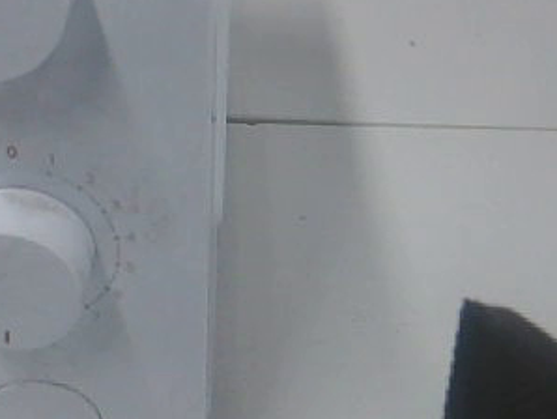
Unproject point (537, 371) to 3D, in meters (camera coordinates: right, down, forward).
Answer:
(0.027, 0.017, 0.102)

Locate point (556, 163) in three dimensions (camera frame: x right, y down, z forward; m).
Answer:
(0.139, -0.024, 0.490)

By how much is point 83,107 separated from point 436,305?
0.22 meters

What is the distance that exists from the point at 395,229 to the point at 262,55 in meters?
0.18

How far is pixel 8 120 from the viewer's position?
0.688ft

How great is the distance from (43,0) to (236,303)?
0.22 m

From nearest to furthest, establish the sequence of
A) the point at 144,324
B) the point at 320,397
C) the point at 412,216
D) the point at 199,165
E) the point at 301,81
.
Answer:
the point at 199,165 → the point at 144,324 → the point at 320,397 → the point at 412,216 → the point at 301,81

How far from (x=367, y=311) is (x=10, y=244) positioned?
0.671 ft

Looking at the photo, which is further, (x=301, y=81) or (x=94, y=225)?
(x=301, y=81)

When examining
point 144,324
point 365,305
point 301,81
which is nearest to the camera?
point 144,324

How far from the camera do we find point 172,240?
23.1 centimetres

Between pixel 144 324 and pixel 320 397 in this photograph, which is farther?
pixel 320 397

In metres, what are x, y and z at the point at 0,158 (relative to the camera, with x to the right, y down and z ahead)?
(-0.065, -0.012, 0.215)

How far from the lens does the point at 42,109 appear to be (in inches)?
8.19

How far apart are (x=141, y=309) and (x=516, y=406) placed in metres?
0.15

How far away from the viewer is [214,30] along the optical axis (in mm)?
204

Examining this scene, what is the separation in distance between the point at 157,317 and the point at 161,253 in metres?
0.02

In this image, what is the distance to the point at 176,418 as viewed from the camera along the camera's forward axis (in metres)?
0.27

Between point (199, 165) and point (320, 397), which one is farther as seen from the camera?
point (320, 397)

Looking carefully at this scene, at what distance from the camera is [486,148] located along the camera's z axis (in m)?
0.50

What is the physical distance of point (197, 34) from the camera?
7.88 inches

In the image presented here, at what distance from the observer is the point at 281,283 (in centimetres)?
39.6

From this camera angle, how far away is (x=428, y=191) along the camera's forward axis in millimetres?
461
